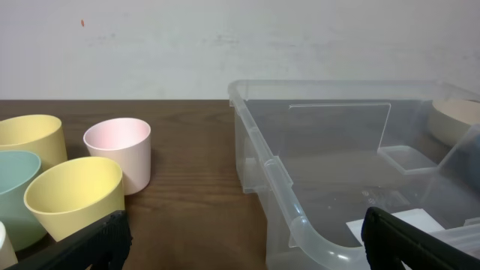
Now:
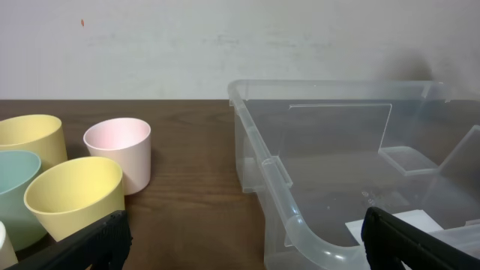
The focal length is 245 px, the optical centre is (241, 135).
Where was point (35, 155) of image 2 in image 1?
[35, 155]
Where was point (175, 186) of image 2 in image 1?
[175, 186]
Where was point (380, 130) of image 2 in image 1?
[380, 130]
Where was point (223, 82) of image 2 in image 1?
[223, 83]
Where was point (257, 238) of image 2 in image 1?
[257, 237]
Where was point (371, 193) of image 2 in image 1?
[371, 193]
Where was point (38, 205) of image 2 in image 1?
[38, 205]
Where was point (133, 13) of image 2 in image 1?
[132, 14]
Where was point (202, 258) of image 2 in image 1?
[203, 258]
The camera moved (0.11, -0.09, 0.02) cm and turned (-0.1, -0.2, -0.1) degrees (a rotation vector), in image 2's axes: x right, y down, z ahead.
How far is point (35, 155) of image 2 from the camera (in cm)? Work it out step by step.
In image 1: (35, 155)
Lens distortion: small
Corrected for the turn = (35, 155) rotated by (0.1, 0.2, 0.1) degrees = (36, 154)
Parallax in x = 36 − 35 = 1 px, too small to triangulate
Depth ≈ 26.5 cm
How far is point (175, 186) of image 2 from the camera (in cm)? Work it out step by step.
In image 1: (175, 186)
Lens distortion: small
Corrected for the turn = (175, 186) rotated by (0.1, 0.2, 0.1) degrees = (176, 185)
Parallax in x = 176 − 175 = 1 px, too small to triangulate
Depth ≈ 34.7 cm
